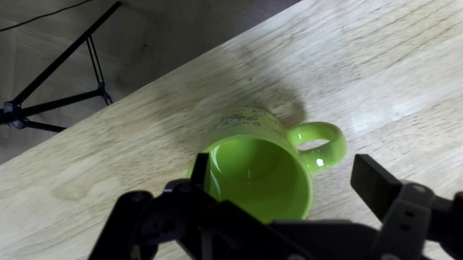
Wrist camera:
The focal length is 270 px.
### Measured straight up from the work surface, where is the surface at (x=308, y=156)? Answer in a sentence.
It's 2.8 in up.

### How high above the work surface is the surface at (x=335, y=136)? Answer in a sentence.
Its height is 2.3 in.

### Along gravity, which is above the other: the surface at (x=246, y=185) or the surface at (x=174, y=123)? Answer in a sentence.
It's the surface at (x=246, y=185).

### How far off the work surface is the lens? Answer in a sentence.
The camera is at 10.0 in.

